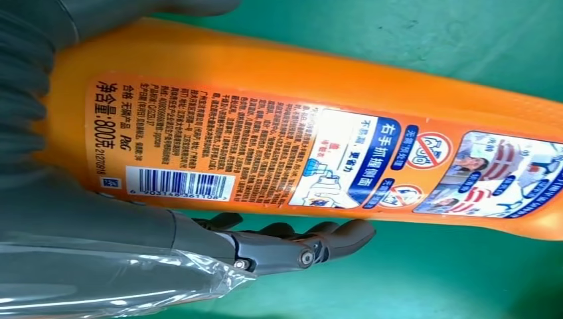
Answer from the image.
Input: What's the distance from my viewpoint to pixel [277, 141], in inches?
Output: 4.7
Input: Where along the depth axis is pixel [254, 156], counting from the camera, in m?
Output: 0.118
